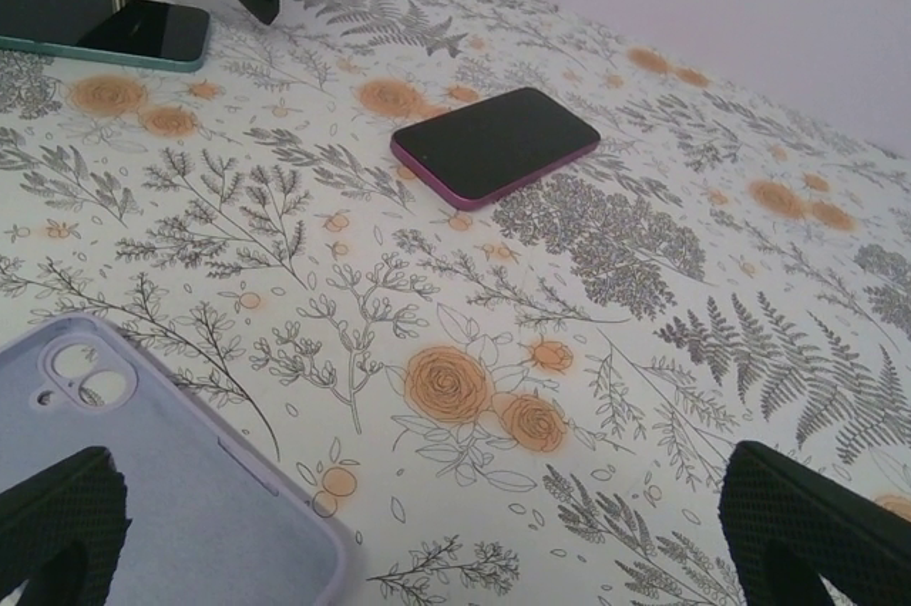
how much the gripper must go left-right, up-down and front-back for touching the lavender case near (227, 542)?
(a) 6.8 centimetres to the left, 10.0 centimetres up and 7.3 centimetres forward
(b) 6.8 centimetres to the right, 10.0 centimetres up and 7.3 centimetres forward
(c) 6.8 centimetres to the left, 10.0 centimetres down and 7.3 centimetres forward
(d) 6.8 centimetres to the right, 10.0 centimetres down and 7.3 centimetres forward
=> c
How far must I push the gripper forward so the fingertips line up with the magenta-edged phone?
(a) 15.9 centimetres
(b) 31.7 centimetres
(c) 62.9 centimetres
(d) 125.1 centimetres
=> b
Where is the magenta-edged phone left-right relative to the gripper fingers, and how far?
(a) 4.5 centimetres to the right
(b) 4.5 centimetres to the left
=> a
